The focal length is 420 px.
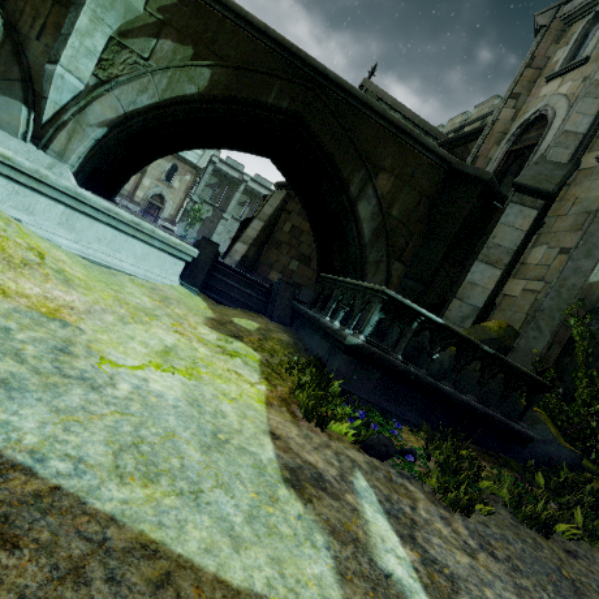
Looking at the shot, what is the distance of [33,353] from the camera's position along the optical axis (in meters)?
3.12

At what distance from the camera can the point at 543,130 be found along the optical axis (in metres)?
13.2

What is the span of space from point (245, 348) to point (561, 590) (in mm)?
4814

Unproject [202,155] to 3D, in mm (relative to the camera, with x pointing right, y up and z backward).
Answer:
(-9486, 13652, -40785)

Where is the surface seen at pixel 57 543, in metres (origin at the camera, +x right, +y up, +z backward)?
(-1.09, -1.10, -1.73)

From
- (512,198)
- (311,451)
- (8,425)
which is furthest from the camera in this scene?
(512,198)

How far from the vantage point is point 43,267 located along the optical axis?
4909 mm

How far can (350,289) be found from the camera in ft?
27.0

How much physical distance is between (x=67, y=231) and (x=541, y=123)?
13.7 metres

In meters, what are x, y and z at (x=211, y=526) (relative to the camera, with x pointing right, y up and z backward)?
(-0.54, -1.38, -2.40)

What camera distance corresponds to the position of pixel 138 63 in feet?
30.0

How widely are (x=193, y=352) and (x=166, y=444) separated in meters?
2.31

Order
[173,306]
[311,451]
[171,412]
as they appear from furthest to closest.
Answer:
[173,306]
[311,451]
[171,412]

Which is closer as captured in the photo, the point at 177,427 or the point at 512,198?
the point at 177,427

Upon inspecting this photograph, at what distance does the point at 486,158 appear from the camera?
589 inches

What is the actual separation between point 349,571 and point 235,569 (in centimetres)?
101

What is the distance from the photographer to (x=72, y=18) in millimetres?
8568

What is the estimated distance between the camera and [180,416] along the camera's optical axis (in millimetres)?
3480

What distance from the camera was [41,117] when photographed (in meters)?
8.82

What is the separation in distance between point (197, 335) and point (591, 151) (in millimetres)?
11307

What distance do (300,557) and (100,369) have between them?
2.23 m

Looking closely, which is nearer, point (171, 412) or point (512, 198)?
point (171, 412)
